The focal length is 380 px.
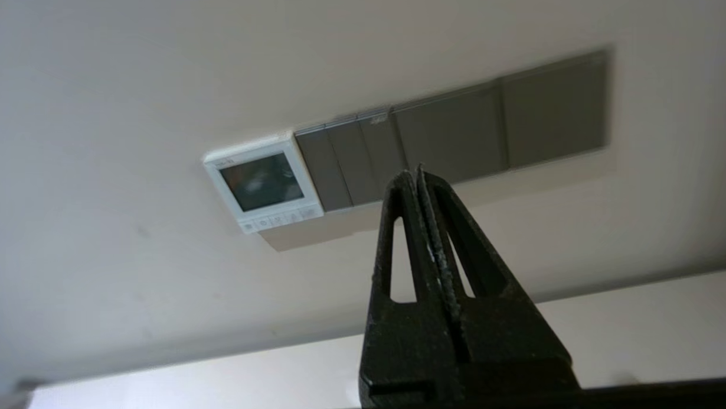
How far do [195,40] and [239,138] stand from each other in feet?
0.271

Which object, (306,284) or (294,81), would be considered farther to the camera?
(306,284)

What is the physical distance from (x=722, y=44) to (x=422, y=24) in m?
0.229

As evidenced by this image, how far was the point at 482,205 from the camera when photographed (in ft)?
1.210

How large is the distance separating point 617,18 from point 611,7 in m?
0.010

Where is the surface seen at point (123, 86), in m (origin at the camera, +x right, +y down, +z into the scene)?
(-0.197, -0.097, 0.310)

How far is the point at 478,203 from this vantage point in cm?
36.7

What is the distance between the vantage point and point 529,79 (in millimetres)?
293

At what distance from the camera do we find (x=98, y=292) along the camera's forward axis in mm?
447

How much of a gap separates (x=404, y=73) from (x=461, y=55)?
0.046 meters

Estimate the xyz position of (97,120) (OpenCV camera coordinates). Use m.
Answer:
(-0.230, -0.073, 0.327)

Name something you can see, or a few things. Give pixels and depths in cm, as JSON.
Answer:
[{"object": "wall control panel", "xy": [262, 189], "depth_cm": 34.1}, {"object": "buttons", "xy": [277, 220], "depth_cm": 35.8}]

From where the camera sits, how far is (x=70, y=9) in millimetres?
279

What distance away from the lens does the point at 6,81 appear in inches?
12.26

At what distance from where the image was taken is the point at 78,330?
1.598 ft

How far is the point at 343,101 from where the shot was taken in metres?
0.312

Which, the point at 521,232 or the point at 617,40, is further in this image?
the point at 521,232

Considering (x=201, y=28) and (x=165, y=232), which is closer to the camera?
(x=201, y=28)
